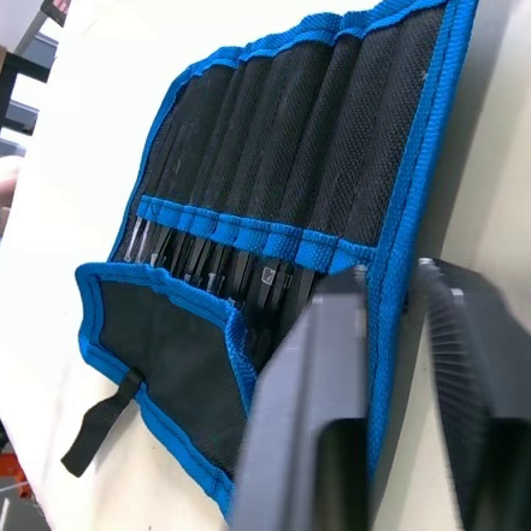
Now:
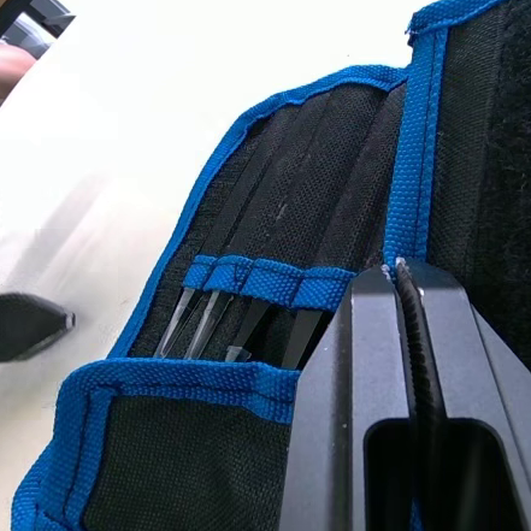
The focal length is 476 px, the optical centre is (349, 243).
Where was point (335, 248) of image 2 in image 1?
[218, 159]
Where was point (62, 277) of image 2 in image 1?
hidden
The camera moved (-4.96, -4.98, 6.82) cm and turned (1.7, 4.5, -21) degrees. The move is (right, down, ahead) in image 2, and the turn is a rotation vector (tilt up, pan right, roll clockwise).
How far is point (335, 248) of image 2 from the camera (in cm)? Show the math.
Same point in image 1: (218, 159)
Lens distortion: small
Without the rotation = (218, 159) rotated by (-1.7, -4.5, 21) degrees = (216, 123)
Parallax in y = 123 - 248 = -125 px
Pixels from centre = 123 - 243 = -120 px
Depth = (focal length * move down - pixels from centre * move ahead) / parallax = (476 * (-4.98) - (-120) * 6.82) / (-125) = (-2370.48 - (-818.4)) / (-125) = -1552.08 / (-125) = 12.4 cm
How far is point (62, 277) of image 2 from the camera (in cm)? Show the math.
Same point in image 1: hidden, so can't triangulate
Estimated depth: about 21.7 cm
